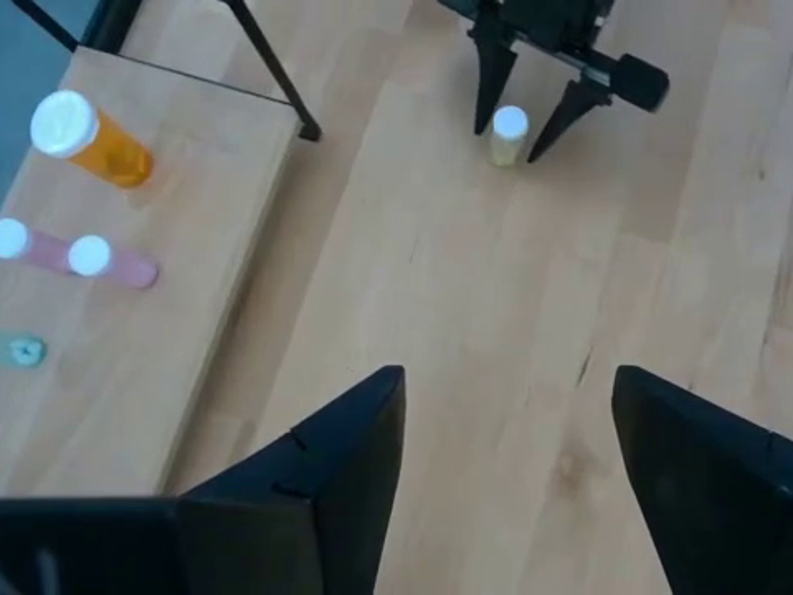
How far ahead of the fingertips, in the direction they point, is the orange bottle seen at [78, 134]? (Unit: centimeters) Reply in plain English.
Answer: The forward distance from the fingertips along the gripper's axis to the orange bottle seen at [78, 134] is 26.5 cm.
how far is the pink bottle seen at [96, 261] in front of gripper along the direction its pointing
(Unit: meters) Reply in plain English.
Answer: The along-axis distance from the fingertips to the pink bottle seen at [96, 261] works out to 0.236 m.
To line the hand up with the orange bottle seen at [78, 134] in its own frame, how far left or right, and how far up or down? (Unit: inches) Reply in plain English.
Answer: Aligning the claw with the orange bottle seen at [78, 134] in the gripper frame takes 10.2 in to the left and 1.6 in up.
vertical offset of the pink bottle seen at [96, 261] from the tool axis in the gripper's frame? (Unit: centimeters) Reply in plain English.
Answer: The up/down offset of the pink bottle seen at [96, 261] from the tool axis, in the gripper's own frame, is 3.8 cm down.
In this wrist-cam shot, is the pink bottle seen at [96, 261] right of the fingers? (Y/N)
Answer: N
